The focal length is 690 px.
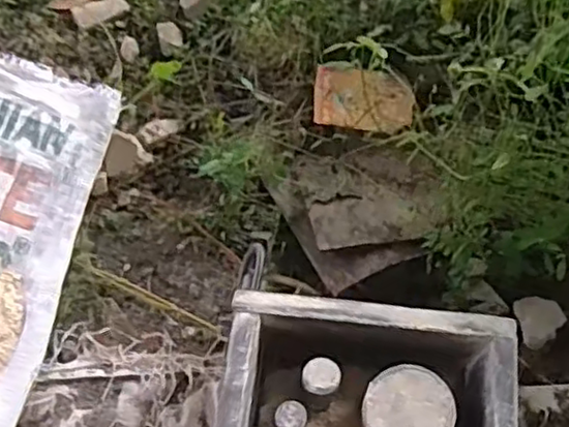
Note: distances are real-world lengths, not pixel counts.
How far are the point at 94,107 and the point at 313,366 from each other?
41.2 centimetres

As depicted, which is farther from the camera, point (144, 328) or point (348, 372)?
point (144, 328)

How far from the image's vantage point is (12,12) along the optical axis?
0.922 meters

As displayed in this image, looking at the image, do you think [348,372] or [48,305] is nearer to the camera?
[348,372]

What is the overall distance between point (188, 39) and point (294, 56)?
0.152m

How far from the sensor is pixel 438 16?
783 mm

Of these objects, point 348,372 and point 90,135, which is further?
point 90,135

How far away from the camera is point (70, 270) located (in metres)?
0.743

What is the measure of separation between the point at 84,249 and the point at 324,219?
0.262 m

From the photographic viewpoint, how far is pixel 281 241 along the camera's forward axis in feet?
2.476

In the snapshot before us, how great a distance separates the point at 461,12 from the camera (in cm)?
77.6

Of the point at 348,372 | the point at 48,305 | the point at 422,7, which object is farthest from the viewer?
the point at 422,7

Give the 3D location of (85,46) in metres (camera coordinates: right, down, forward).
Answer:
(-0.246, -0.207, 0.897)

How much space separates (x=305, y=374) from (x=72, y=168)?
0.371 meters

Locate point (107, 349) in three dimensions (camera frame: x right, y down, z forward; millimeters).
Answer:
(-175, 137, 695)

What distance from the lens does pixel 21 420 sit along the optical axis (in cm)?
66.6

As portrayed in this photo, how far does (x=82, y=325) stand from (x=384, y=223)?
1.080 ft

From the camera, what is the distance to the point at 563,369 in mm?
672

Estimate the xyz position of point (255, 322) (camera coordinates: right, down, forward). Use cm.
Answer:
(-2.4, 9.1, 57.3)

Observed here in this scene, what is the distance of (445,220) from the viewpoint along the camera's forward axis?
688mm

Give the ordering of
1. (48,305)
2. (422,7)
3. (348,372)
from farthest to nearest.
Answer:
(422,7) → (48,305) → (348,372)

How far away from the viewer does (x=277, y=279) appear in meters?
0.721

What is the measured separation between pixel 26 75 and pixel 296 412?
51.2 cm
